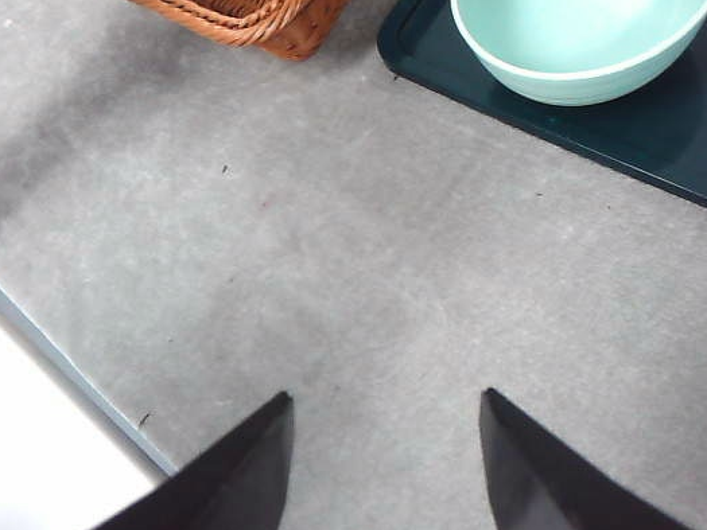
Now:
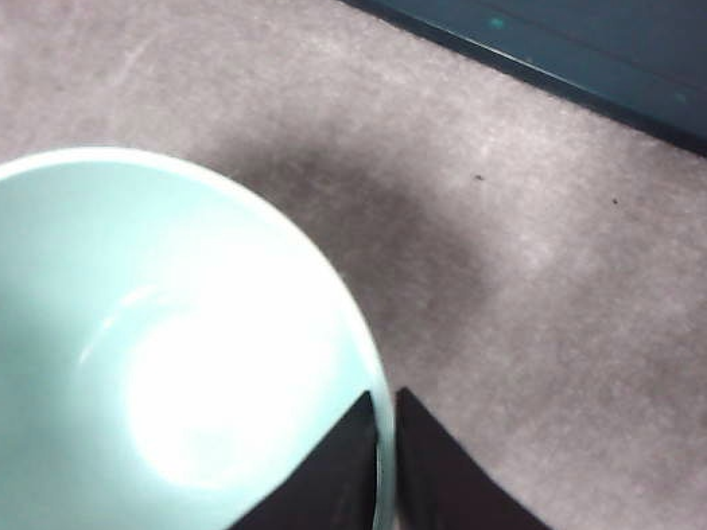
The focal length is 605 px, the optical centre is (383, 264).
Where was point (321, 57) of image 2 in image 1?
[463, 135]
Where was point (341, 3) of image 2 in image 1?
[476, 110]
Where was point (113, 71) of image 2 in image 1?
[356, 139]
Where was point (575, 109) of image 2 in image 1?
[591, 163]
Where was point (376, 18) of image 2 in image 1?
[493, 118]
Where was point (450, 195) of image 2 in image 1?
[523, 202]
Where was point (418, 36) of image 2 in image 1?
[513, 127]
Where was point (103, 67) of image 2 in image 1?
[351, 137]
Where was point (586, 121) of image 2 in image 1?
[596, 169]
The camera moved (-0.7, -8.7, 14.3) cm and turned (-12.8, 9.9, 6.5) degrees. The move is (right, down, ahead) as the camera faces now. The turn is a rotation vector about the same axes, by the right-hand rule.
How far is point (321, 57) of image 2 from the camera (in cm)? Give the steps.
Match in image 1: (463, 135)
Lens distortion: small
Corrected for the turn = (463, 135) rotated by (12.8, -9.9, -6.5) degrees = (336, -18)
Shift in y = -18 - 57 = -75 px
Pixels from centre = -18 - 264 = -282 px
Depth = (focal length * move down - pixels from centre * move ahead) / shift = (605 * (-8.7) - (-282) * 14.3) / (-75) = (-5263.5 - (-4032.6)) / (-75) = -1230.9 / (-75) = 16.4 cm
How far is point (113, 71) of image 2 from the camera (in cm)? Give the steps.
Match in image 1: (356, 139)
Lens distortion: small
Corrected for the turn = (356, 139) rotated by (12.8, -9.9, -6.5) degrees = (219, -6)
Shift in x = 219 - 113 = 106 px
Pixels from centre = 219 - 383 = -164 px
Depth = (focal length * move right - pixels from centre * move ahead) / shift = (605 * (-0.7) - (-164) * 14.3) / 106 = (-423.5 - (-2345.2)) / 106 = 1921.7 / 106 = 18.1 cm
